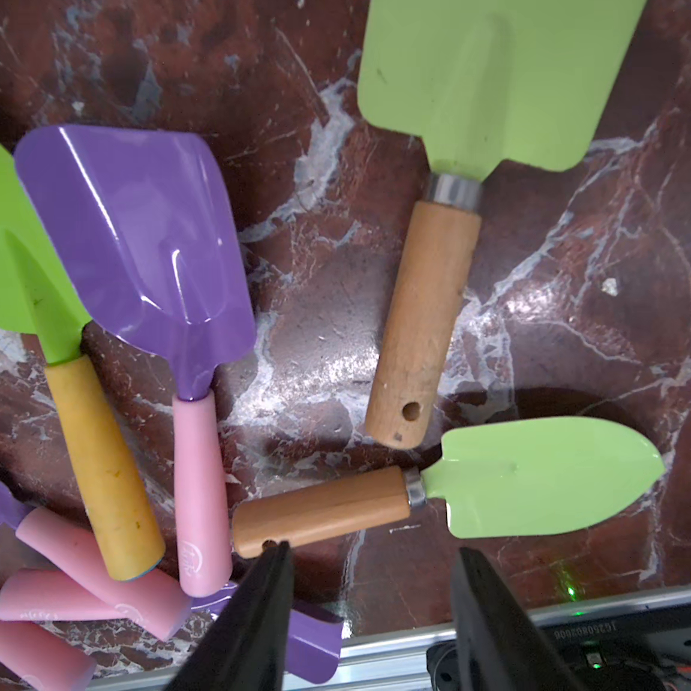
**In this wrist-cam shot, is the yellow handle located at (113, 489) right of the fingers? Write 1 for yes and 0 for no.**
0

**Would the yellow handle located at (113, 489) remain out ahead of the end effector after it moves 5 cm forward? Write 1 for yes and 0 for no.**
1

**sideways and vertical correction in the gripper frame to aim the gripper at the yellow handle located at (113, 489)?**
11.8 cm left, then 5.4 cm down

